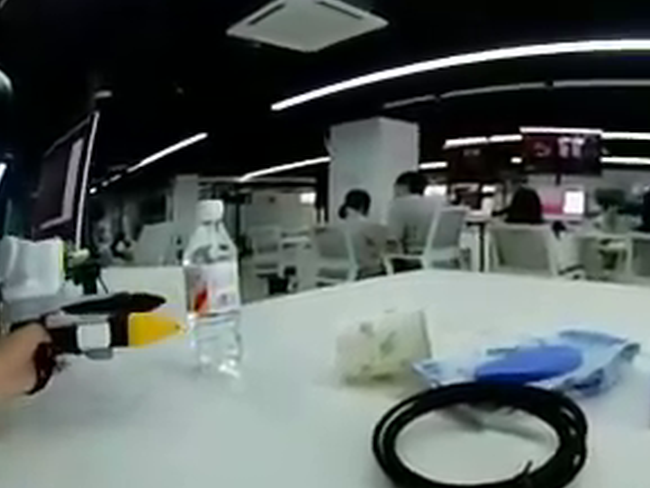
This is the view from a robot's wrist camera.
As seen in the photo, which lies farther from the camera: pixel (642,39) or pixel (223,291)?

pixel (642,39)

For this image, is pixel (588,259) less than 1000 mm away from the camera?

no

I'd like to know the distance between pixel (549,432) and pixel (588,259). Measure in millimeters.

2648

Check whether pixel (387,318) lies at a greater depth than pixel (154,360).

no

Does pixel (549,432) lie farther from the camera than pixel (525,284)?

no

